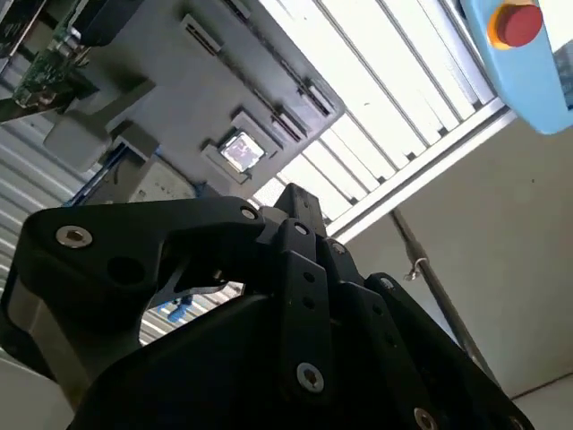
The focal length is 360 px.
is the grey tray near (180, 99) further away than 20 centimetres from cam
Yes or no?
yes

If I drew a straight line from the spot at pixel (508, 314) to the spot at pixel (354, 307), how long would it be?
approx 187.2 centimetres

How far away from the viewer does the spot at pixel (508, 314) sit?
About 160.8 centimetres from the camera.

